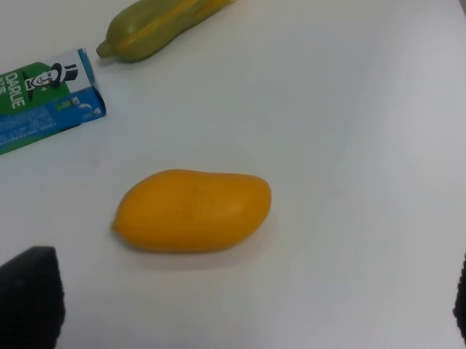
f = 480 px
In this image, is the corn cob less than 30 cm from the tips of the fingers? Write 1 for yes and 0 for no. 0
How far must the jaws travel forward to reach the level of the box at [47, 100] (cm)? No need to be exact. 33 cm.
What's the forward offset of the mango from the fingertips along the tool axis (cm)? No need to be exact. 21 cm.
can u tell if the mango is left or right of gripper Left.
